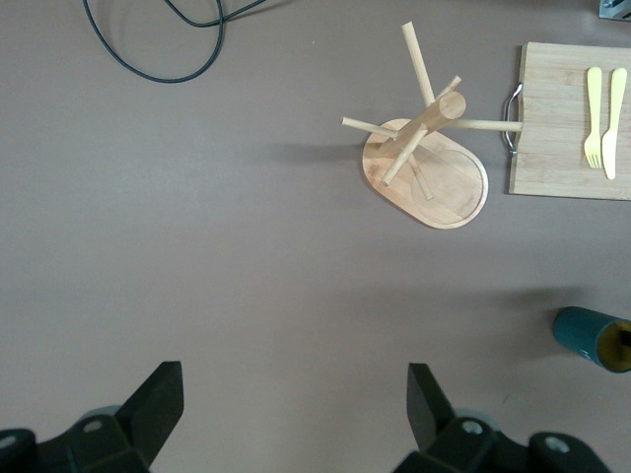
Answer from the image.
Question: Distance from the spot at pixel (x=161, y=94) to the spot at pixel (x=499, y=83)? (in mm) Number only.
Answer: 550

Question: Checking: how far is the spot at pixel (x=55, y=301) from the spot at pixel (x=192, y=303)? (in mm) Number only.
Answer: 228

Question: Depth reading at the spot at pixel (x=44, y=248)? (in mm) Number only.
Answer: 625

